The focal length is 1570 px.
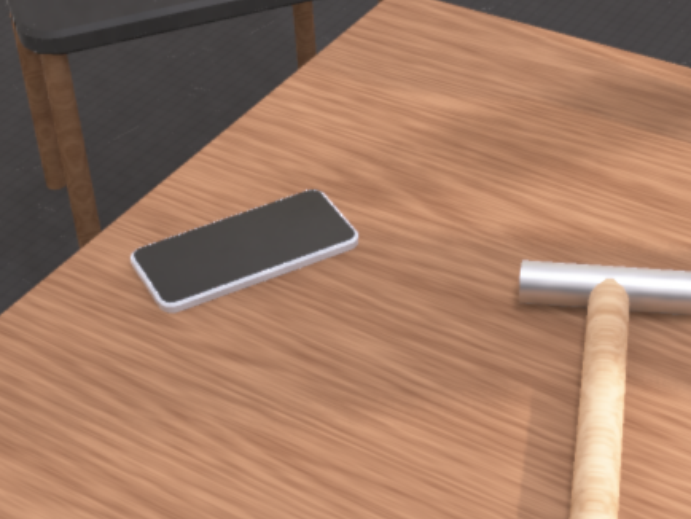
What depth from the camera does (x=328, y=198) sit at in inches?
42.69

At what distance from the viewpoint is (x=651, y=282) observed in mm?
956

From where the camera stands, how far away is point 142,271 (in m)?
1.020

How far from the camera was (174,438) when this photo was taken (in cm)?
91.0

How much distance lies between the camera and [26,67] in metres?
2.073

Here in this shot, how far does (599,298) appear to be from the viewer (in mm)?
948

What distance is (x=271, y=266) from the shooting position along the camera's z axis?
1.016 meters

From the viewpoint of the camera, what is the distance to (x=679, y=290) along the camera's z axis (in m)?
0.952

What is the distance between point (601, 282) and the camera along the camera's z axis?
95.9cm
